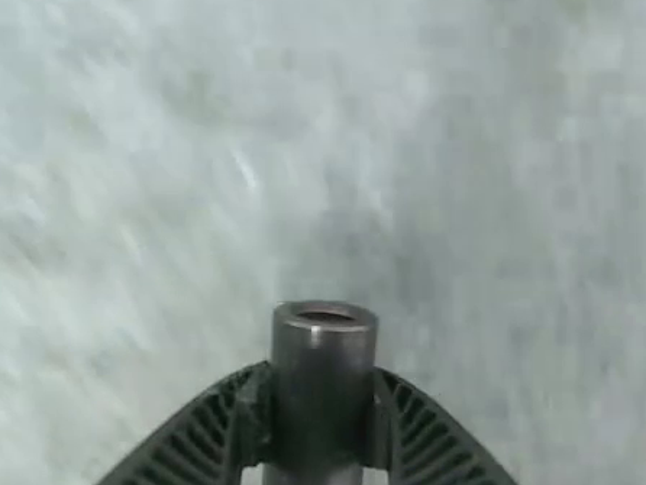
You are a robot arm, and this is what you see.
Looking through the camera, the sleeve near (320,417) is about 10.9 cm away.
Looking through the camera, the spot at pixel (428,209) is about 15.3 cm away.
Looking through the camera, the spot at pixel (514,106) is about 15.6 cm away.
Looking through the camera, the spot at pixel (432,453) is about 9.8 cm away.
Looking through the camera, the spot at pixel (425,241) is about 15.3 cm away.
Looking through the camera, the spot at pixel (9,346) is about 14.9 cm away.
